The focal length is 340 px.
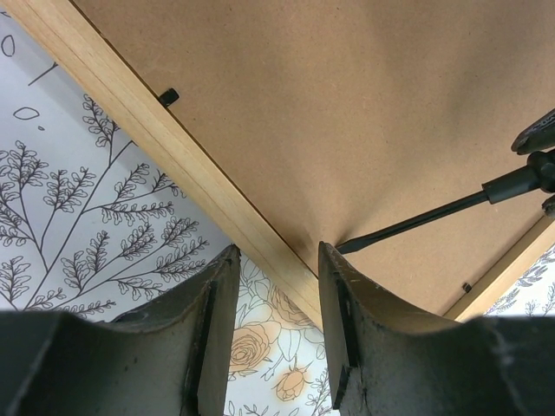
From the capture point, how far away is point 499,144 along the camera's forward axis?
180 mm

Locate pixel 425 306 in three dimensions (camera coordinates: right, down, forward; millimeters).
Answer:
(82, 56, 195)

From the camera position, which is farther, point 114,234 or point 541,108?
point 541,108

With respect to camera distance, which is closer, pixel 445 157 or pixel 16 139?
pixel 16 139

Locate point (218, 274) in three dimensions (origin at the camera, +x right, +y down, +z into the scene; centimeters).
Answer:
(-2.0, 2.0, 10.5)

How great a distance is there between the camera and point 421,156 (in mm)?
164

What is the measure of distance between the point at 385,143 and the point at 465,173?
2.15 inches

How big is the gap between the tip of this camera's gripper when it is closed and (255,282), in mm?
22

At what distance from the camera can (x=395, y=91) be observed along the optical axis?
150 mm

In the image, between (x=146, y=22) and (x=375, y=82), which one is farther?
(x=375, y=82)

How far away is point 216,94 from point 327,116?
0.153 feet

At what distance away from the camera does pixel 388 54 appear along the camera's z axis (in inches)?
5.67

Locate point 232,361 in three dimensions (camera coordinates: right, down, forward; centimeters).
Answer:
(-2.5, 7.6, 16.8)

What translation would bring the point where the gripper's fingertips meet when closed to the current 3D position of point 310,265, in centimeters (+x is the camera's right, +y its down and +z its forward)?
(1.5, 0.7, 1.1)

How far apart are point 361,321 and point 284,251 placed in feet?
0.260

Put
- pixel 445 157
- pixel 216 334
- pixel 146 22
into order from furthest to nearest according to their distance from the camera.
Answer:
pixel 445 157 → pixel 146 22 → pixel 216 334

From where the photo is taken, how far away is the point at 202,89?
12.4cm

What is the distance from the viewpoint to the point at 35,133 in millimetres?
116

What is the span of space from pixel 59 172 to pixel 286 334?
0.411ft

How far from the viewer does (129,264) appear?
139mm

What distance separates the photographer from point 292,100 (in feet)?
0.444

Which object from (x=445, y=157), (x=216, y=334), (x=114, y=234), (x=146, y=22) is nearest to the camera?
(x=216, y=334)

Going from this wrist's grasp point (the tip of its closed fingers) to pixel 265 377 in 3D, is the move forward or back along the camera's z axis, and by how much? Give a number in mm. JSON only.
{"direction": "forward", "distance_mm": 29}

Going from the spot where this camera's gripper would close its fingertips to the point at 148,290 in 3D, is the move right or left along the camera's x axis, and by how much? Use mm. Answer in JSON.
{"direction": "left", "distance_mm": 55}

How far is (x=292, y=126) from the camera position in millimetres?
138

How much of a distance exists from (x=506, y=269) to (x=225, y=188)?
0.576 feet

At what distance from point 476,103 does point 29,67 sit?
189 millimetres
